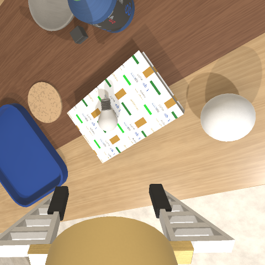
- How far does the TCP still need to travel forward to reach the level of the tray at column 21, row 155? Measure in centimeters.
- The tray at column 21, row 155: 31.6 cm.
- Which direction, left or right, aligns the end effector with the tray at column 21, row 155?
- Looks like left.
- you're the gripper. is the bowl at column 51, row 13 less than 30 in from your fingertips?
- Yes
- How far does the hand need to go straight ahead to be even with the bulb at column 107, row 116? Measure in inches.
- 7.0 in ahead.
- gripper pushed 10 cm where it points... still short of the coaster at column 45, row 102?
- Yes
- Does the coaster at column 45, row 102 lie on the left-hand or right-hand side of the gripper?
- For the coaster at column 45, row 102, it's left.
